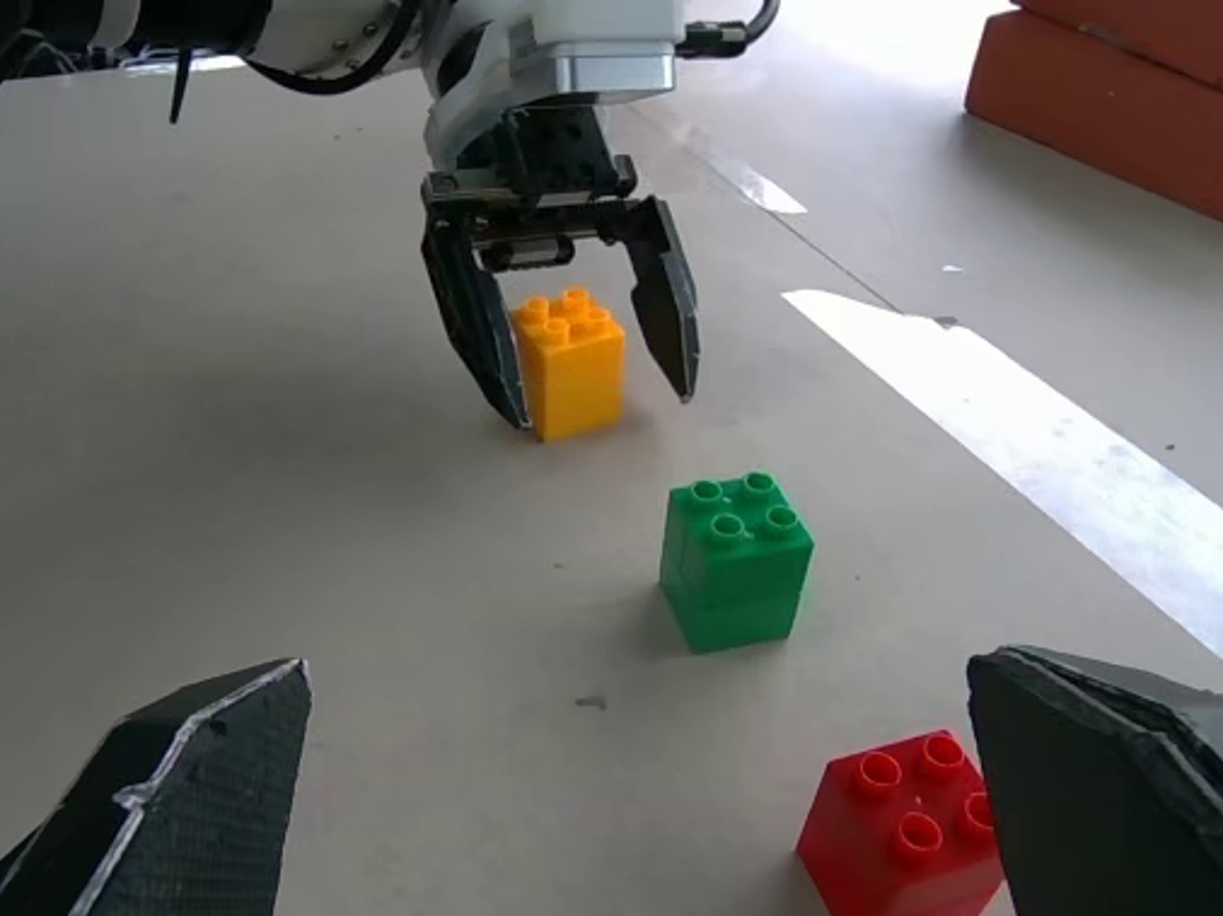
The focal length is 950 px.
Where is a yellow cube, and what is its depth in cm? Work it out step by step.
Pixel: (566, 339)
Endpoints: (563, 292), (586, 430)
Apparent size = √((586 - 563)² + (430 - 292)²) = 140 px
Physical size ≈ 4.8 cm
Depth = focal length · physical size / apparent size = 950 · 4.8 / 140 = 32.6 cm
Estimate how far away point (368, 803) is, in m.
0.234
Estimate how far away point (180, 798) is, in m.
0.071
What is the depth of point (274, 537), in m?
0.302
